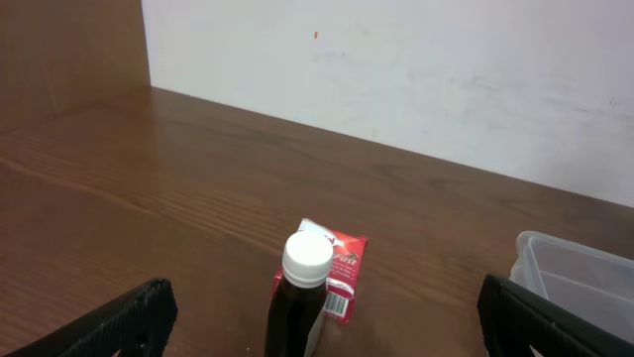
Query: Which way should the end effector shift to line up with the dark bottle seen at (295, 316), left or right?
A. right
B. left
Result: B. left
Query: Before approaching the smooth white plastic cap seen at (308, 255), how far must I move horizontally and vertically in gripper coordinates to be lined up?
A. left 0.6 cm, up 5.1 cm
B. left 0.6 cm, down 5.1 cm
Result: B. left 0.6 cm, down 5.1 cm
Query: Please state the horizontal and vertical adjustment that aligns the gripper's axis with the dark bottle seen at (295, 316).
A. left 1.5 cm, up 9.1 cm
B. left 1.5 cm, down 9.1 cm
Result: B. left 1.5 cm, down 9.1 cm
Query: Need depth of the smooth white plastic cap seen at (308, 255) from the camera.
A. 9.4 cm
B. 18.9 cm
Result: B. 18.9 cm
